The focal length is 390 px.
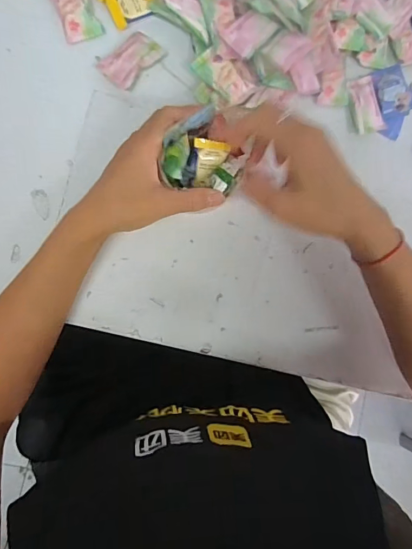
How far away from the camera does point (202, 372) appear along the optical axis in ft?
1.623

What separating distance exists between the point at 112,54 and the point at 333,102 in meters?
0.241

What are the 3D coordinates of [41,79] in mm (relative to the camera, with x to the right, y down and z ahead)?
(-164, -194, 387)

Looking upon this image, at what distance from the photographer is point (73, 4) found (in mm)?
380

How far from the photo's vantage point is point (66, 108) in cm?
38.8

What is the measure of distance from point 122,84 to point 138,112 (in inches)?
1.19

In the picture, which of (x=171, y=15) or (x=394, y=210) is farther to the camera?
(x=394, y=210)

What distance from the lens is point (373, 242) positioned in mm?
304

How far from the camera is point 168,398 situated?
1.599 ft

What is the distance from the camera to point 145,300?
0.392 m

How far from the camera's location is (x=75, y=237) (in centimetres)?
32.6

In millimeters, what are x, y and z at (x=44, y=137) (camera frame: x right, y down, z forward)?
(-161, -136, 386)

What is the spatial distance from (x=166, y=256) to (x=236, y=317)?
0.096 m

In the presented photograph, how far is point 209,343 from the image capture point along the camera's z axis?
399mm

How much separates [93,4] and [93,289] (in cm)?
28.7

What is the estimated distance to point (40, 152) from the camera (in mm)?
384

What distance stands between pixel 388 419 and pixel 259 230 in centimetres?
50.2

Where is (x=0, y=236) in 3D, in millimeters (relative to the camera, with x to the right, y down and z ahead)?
(-196, -36, 374)

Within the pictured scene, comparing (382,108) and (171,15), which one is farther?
(382,108)

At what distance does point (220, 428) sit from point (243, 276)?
0.512ft

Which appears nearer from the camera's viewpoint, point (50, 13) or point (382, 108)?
point (50, 13)
